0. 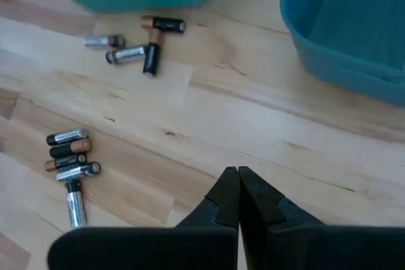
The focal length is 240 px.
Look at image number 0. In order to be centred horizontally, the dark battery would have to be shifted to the right.
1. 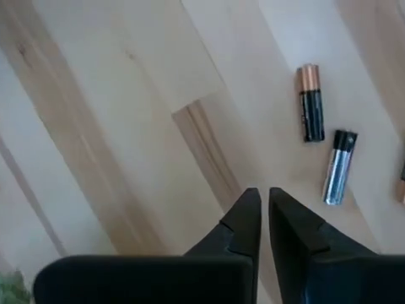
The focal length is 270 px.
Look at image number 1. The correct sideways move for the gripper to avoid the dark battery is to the left.
